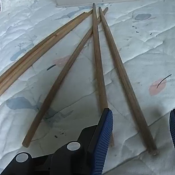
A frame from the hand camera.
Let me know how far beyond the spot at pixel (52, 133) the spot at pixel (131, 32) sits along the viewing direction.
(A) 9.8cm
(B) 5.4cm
(B)
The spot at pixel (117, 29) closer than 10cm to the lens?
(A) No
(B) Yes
(A)
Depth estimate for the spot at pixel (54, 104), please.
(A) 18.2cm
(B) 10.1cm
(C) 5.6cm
(A)
